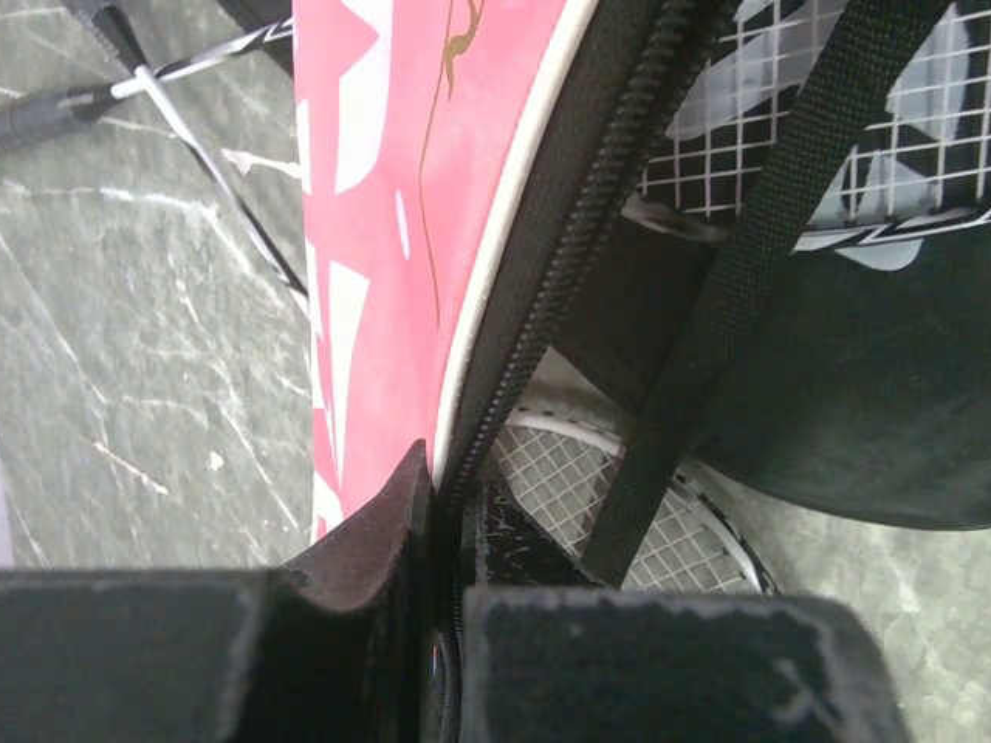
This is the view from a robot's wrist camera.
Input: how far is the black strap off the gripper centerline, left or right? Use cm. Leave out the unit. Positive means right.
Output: 9.9
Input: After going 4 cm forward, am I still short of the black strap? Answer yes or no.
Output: yes
